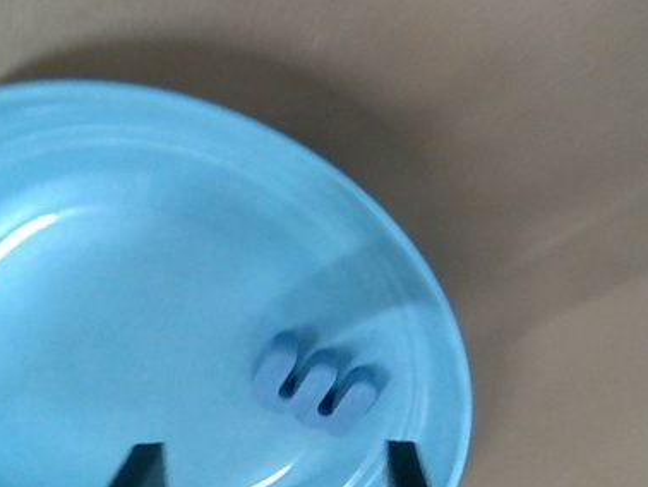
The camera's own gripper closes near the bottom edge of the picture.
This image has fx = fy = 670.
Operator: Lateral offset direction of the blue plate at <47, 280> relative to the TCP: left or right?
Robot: left
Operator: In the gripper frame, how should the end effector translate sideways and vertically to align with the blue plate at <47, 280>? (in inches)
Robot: 2.7 in left, then 1.7 in up
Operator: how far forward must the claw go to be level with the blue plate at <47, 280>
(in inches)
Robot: about 1.3 in
